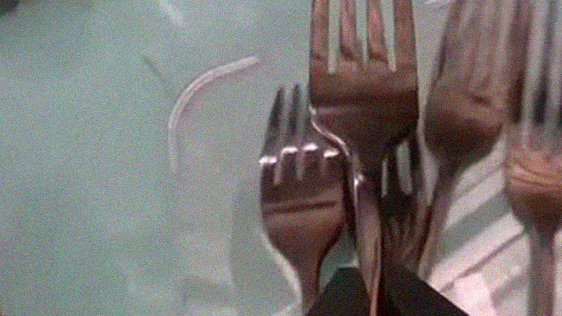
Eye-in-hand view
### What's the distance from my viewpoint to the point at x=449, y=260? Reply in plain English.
About 17.8 centimetres from the camera.

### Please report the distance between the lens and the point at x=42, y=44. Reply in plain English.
Maybe 26.3 centimetres.

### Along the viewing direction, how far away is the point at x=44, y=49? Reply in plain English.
About 26.2 centimetres.

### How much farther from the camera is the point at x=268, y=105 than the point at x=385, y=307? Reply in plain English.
The point at x=268, y=105 sits 13.1 centimetres further back.

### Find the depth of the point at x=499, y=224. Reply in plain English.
Roughly 17.9 centimetres.

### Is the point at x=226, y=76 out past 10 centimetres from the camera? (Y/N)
Y

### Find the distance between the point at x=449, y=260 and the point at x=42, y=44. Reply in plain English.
Looks like 19.6 centimetres.

